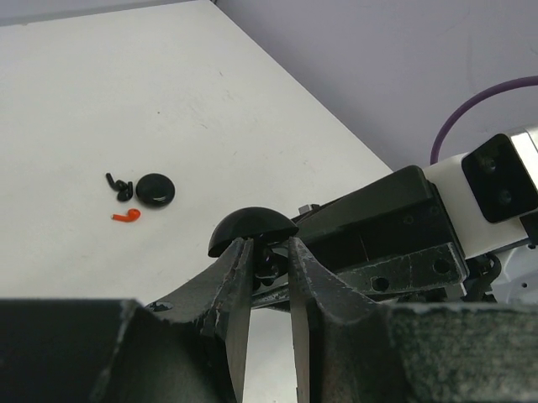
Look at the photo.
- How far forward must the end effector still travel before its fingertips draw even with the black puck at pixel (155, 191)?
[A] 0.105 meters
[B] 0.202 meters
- [B]
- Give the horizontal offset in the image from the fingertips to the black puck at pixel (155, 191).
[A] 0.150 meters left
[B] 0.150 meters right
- [A]
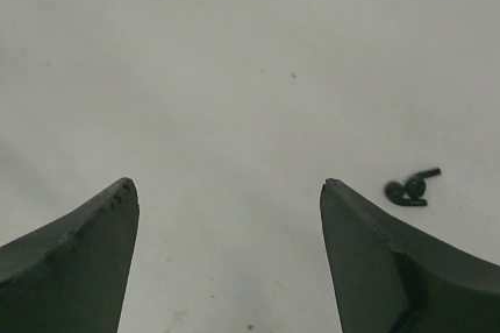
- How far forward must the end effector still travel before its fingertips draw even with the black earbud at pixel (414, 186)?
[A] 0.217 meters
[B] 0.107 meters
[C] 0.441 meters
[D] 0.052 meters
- [B]
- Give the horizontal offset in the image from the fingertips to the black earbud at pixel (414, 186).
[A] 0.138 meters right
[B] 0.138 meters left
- [A]
